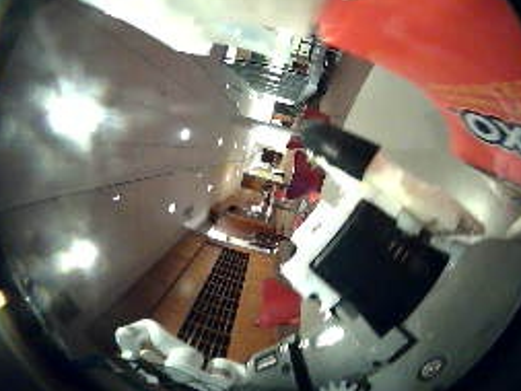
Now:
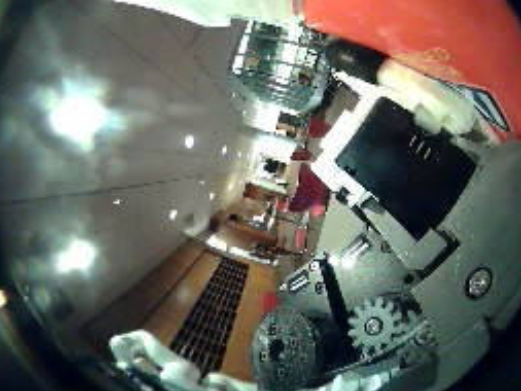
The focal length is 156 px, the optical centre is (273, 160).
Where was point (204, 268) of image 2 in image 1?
[205, 260]
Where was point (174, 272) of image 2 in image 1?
[175, 266]
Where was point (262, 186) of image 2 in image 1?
[259, 176]
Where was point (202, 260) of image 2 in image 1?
[203, 252]
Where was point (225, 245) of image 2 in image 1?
[225, 236]
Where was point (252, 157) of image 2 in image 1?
[248, 148]
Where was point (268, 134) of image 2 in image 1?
[264, 124]
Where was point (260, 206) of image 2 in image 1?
[258, 196]
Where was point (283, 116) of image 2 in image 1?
[278, 106]
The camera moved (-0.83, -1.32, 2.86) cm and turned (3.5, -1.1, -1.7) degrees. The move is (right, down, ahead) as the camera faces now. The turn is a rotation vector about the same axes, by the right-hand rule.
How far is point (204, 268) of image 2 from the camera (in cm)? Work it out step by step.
Same point in image 1: (205, 260)
Lens distortion: too large to triangulate
Depth by eye ≈ 336.1 cm
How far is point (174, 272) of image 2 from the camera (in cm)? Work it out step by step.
Same point in image 1: (175, 266)
Lens distortion: too large to triangulate
Depth by eye ≈ 276.7 cm
